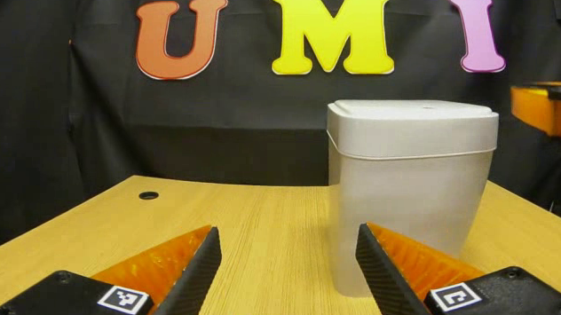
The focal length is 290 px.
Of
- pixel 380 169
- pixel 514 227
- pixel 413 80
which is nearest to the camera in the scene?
pixel 380 169

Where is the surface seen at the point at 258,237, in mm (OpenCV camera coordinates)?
(-40, 169, 506)

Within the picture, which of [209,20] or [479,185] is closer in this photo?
[479,185]

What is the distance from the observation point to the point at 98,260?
380mm

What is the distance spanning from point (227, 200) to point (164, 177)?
26.4 centimetres

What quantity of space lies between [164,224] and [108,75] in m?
0.527

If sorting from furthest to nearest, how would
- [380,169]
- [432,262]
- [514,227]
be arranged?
[514,227], [380,169], [432,262]

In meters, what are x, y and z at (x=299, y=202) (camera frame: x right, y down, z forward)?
(0.044, 0.121, 0.656)

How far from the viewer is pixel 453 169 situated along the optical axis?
9.86 inches

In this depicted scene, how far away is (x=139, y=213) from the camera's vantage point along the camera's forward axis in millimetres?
574

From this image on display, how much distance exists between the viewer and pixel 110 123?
2.484ft

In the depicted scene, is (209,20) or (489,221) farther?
(209,20)

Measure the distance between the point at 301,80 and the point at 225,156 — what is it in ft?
1.030

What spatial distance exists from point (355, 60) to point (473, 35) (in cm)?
38.4

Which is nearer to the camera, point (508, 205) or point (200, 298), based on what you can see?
point (200, 298)

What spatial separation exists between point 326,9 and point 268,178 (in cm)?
55.8

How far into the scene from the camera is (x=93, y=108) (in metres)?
0.728

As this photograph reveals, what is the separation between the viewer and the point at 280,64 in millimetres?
709

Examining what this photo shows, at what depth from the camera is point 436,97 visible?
2.247 ft

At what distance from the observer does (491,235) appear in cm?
41.1

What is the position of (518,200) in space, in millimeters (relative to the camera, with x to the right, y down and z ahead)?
(578, 155, 511)

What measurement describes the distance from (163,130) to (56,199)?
0.445 metres

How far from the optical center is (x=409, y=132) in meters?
0.242
